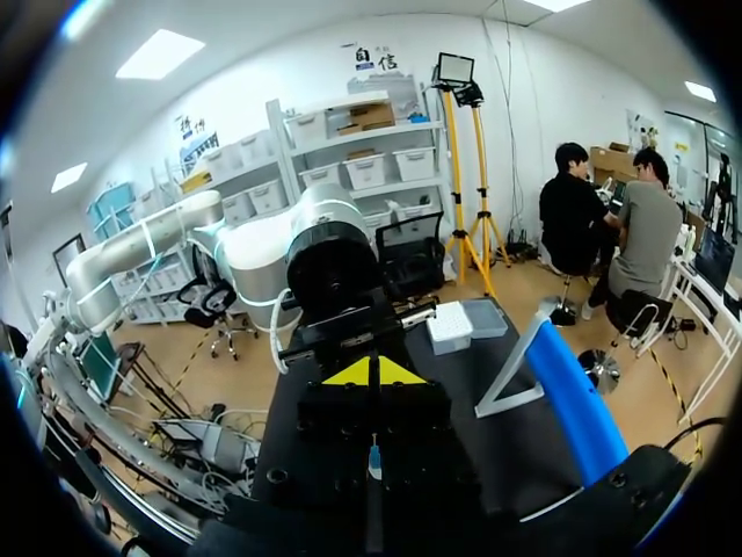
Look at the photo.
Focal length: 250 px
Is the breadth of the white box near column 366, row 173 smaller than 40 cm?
Yep
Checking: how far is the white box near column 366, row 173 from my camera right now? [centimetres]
The white box near column 366, row 173 sits about 162.9 cm away.
